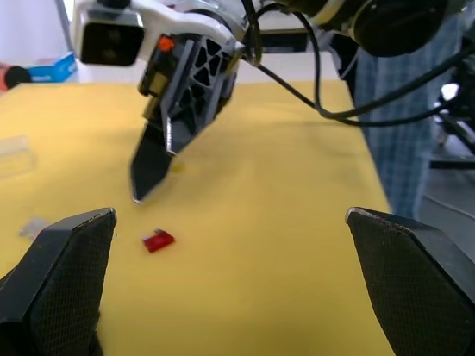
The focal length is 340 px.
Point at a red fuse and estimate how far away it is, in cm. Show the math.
Position in the image: (161, 240)
Edges: (145, 246), (169, 234)
Size in pixels = √((169 - 145)² + (246 - 234)²) = 27 px
True size ≈ 1.8 cm
Distance = focal length · true size / size in pixels = 340 · 1.8 / 27 = 22.7 cm
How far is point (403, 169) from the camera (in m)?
0.89
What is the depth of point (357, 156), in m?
0.30
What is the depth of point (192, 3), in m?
0.24
